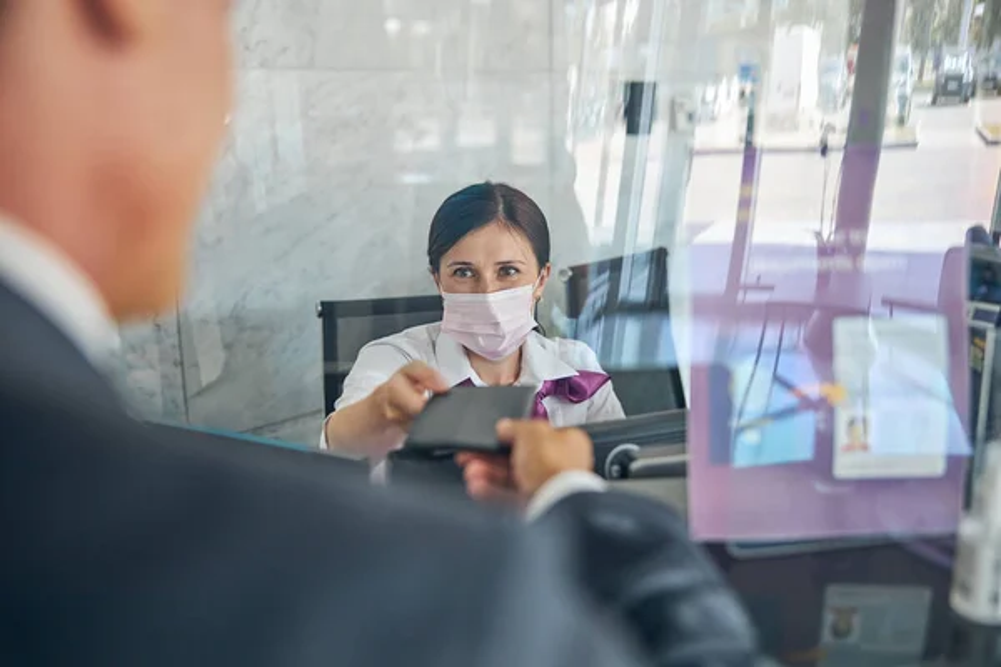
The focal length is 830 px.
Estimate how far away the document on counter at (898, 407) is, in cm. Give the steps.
Edge pixels: (891, 316), (891, 477)
Physical span ≈ 14.5 cm
Apparent span = 477 - 316 = 161 px
Distance = focal length · physical span / apparent span = 830 · 14.5 / 161 = 74.8 cm
